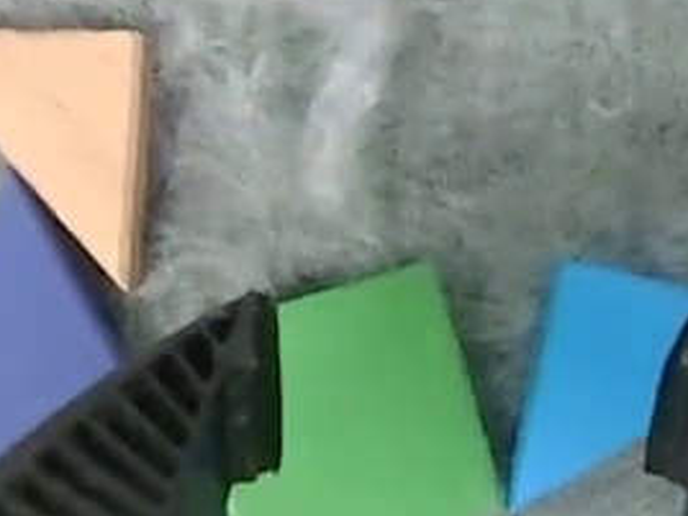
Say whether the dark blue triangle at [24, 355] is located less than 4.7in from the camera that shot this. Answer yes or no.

No.

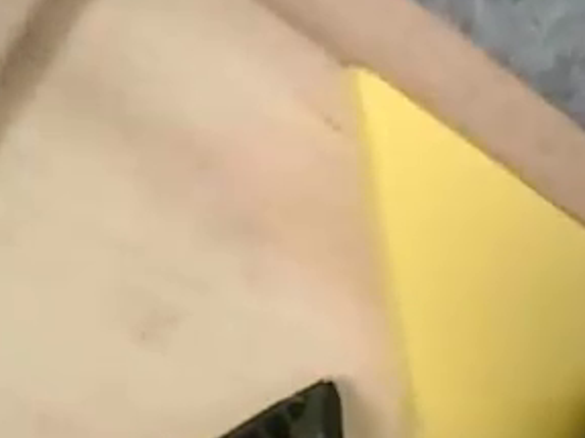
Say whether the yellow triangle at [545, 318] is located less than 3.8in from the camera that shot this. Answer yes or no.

No.

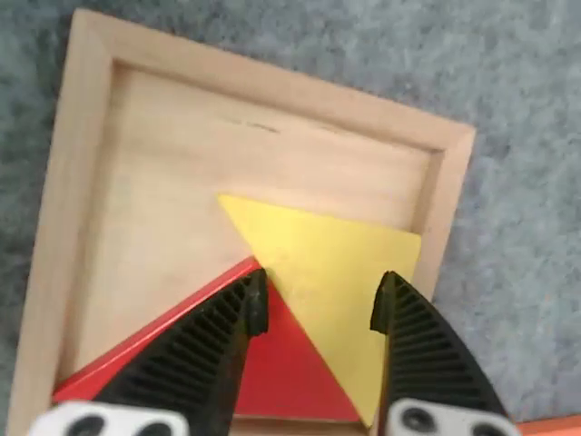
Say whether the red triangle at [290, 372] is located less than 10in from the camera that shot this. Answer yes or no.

Yes.

